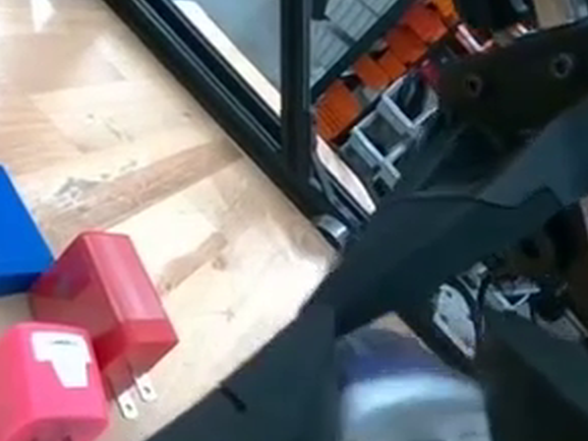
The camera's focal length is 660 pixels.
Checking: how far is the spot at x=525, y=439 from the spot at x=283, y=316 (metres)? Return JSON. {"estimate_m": 0.350}
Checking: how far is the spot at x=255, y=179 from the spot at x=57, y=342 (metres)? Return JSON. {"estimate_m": 0.306}
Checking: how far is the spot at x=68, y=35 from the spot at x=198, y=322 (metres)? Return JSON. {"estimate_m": 0.241}
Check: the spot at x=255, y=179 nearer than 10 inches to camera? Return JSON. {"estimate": false}
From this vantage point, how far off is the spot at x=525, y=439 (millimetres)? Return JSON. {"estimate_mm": 80}
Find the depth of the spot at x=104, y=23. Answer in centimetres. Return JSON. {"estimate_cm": 52.6}
